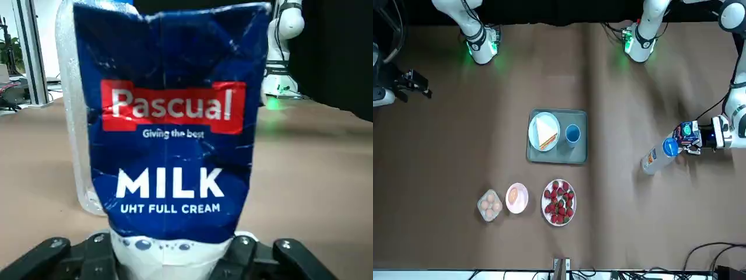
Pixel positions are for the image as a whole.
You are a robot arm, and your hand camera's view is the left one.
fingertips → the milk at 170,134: 9.7 centimetres
